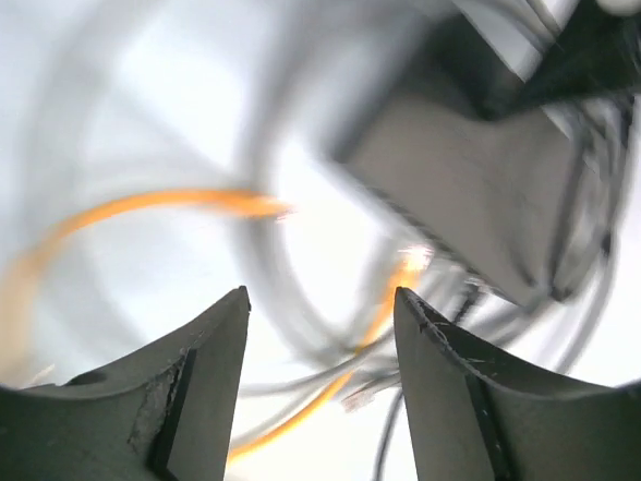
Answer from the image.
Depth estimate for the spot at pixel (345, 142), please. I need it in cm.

24 centimeters

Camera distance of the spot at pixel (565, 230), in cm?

29 centimeters

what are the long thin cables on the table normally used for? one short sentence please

they're normally used to carry data or power between devices.

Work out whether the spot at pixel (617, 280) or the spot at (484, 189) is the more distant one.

The spot at pixel (617, 280)

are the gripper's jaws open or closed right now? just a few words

open, with a gap between them

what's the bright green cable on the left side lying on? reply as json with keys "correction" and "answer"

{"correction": "the bright cable on the left is orange, not green", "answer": "a white surface"}

